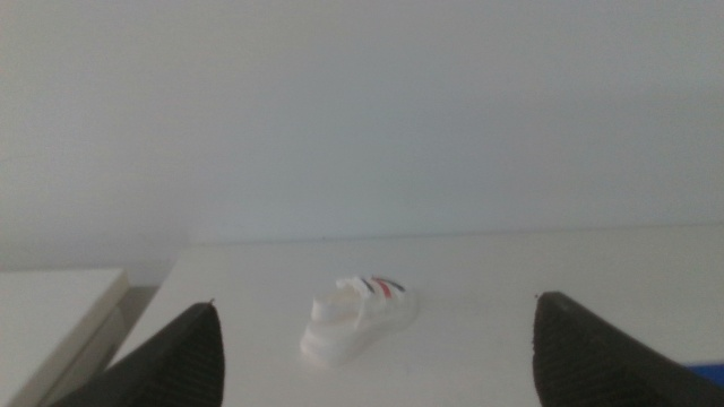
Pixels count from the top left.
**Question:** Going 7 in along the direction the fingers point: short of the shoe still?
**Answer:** yes

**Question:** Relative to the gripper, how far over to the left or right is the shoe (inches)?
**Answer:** The sideways correction needed to align the end effector with the shoe is 0.2 in left.

